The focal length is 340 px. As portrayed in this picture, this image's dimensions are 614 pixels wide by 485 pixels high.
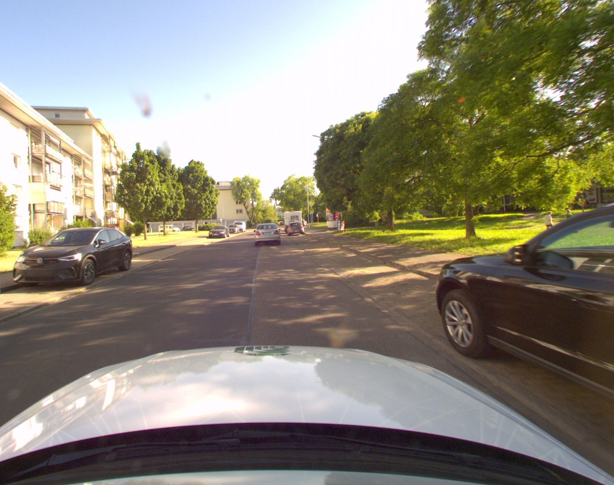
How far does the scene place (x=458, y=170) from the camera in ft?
34.6

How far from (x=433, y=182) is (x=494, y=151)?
4.48 meters

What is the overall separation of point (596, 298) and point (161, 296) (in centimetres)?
684

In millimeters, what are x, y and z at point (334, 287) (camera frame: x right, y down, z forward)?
(564, 1012, 7984)

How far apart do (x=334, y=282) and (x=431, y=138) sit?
32.6ft

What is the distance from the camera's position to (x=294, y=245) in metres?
21.1

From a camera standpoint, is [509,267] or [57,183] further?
[57,183]

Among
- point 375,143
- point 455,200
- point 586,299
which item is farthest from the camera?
point 375,143

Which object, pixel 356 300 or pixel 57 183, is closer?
pixel 356 300

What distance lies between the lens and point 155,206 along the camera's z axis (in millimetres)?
30265

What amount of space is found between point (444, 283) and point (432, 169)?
1080 centimetres

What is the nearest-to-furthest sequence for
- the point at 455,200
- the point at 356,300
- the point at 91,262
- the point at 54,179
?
the point at 356,300 < the point at 91,262 < the point at 455,200 < the point at 54,179

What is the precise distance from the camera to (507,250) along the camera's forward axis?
3.14 m

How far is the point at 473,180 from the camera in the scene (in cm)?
1075

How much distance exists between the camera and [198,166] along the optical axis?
4849 centimetres

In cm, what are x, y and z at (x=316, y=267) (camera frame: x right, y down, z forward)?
(24, 81, 1126)

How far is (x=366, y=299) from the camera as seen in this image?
6.89 metres

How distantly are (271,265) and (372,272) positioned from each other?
12.1 ft

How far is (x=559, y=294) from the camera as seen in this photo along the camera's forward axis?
9.26ft

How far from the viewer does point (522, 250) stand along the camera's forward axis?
3225 millimetres

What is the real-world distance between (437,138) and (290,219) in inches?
1148

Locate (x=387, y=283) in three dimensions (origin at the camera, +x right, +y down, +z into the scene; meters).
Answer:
(1.80, 0.93, 8.32)

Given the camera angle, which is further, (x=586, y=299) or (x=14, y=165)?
(x=14, y=165)
